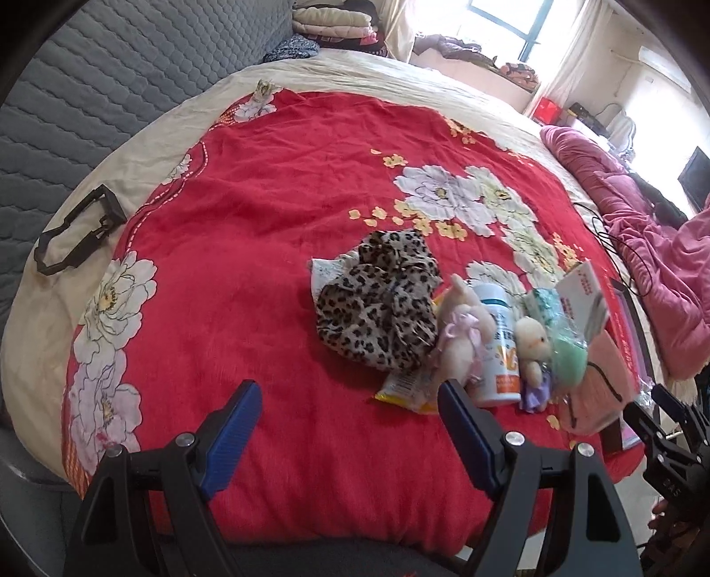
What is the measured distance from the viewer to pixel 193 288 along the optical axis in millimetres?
208

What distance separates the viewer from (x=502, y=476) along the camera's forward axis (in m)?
0.061

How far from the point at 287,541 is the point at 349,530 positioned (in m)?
0.048

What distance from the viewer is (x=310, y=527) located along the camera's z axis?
149 millimetres

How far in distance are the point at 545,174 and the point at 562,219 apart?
21.8 centimetres

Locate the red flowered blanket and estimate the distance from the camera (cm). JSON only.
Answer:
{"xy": [275, 187], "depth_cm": 29.3}

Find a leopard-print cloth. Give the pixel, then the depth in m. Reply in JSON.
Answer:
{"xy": [381, 297], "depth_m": 0.183}

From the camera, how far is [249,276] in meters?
0.227

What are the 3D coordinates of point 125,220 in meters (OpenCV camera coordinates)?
(-0.272, -0.108, 0.230)

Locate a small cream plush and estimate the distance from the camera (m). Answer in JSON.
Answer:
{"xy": [535, 346], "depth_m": 0.211}

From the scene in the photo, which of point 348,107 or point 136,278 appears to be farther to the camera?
point 348,107

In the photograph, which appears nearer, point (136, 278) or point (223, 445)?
point (223, 445)

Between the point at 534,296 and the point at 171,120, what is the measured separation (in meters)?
0.704

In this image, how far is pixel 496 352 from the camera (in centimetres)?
20.2

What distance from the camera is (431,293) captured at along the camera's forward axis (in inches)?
7.34

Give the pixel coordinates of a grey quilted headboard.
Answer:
(89, 80)

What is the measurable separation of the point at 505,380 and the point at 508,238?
24.9 centimetres

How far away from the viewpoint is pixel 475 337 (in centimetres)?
16.3

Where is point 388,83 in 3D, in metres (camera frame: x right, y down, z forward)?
(0.128, -0.785, 0.696)

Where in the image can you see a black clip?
[75,235]

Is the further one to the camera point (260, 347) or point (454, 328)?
point (260, 347)

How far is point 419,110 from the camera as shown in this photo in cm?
47.2

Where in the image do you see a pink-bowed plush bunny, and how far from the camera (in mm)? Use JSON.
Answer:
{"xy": [461, 337], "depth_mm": 160}
